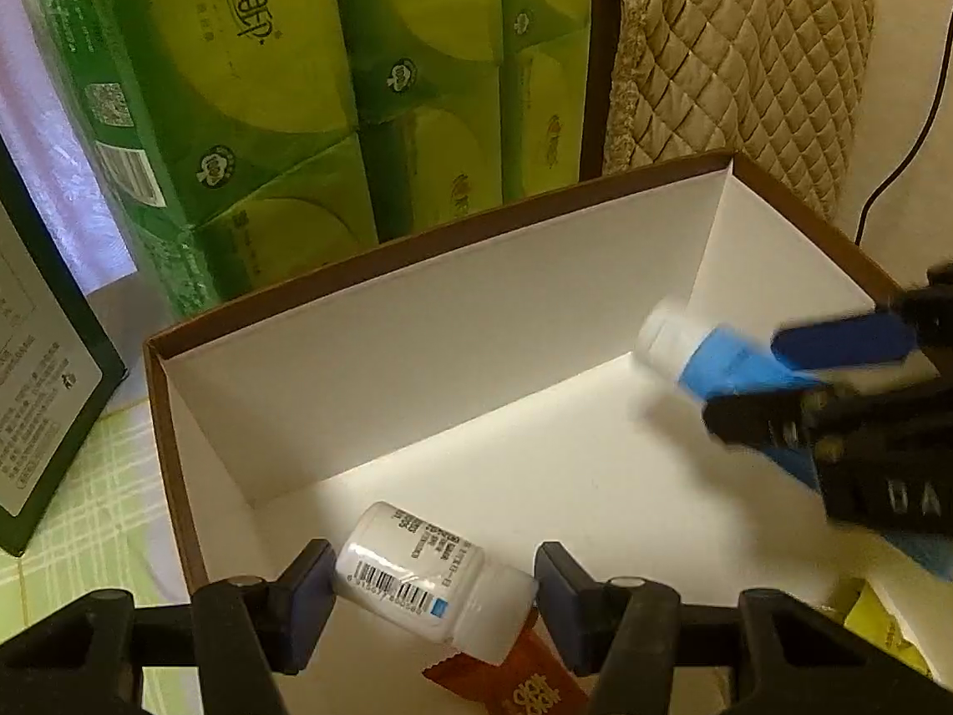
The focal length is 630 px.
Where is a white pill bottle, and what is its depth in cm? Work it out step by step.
Position in the image: (427, 584)
Opposite edges: (346, 542), (521, 626)
Apparent size = √((521 - 346)² + (626 - 542)²) = 194 px
Physical size ≈ 4.6 cm
Distance = focal length · physical size / apparent size = 630 · 4.6 / 194 = 14.9 cm
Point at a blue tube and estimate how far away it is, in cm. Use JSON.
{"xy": [729, 363], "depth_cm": 18.6}
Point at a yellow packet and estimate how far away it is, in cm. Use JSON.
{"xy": [878, 625], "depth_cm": 20.6}
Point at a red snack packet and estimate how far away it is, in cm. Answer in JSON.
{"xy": [519, 689], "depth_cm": 20.2}
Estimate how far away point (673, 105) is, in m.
0.406
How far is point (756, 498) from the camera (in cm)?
26.4
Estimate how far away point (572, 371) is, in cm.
30.0
